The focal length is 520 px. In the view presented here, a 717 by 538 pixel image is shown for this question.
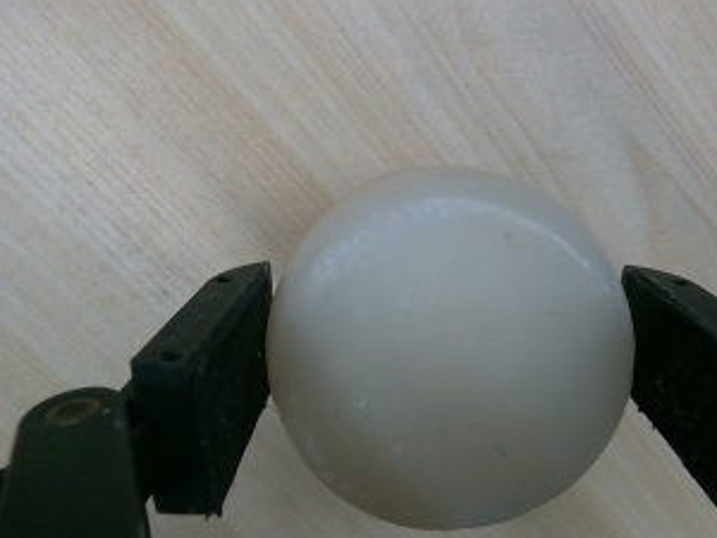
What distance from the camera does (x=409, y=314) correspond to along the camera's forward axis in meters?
0.074

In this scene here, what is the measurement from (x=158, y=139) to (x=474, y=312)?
0.303 feet

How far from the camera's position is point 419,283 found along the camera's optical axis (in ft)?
0.242

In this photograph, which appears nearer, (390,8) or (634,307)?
(634,307)

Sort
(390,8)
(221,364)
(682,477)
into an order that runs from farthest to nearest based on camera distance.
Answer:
(682,477), (390,8), (221,364)

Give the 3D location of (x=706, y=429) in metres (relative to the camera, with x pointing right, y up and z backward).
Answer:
(0.049, -0.023, -0.069)

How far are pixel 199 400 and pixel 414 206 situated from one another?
1.51 inches

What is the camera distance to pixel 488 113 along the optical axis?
12.9 centimetres

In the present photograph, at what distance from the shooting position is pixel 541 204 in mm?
78

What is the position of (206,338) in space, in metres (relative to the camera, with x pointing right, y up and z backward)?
(-0.020, -0.009, -0.071)

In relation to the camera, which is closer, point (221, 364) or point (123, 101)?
point (221, 364)

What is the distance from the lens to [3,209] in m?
0.130

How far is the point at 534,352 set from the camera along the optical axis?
0.074m

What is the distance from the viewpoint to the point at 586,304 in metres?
0.075

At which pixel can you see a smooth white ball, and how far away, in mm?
(448, 350), 75 mm

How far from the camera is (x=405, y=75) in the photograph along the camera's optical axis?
0.127 m

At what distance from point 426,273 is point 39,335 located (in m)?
0.110

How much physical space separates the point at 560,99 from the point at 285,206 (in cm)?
7.5
